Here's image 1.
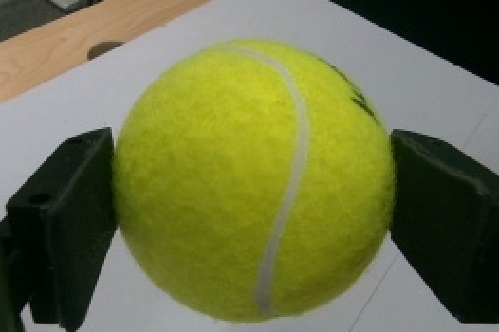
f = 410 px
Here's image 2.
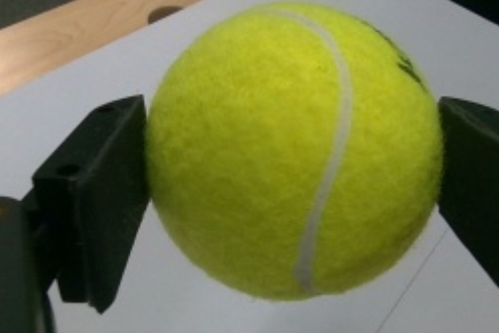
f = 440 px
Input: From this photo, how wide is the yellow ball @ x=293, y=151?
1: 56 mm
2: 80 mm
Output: 1
